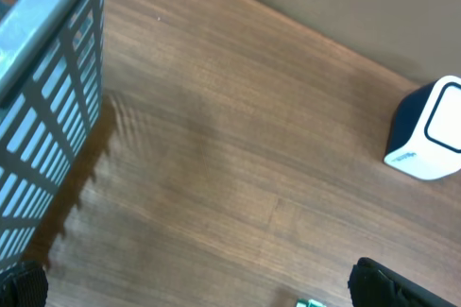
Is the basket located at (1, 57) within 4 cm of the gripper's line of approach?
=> No.
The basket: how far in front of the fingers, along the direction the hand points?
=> 4.3 cm.
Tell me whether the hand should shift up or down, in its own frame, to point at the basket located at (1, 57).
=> Up.
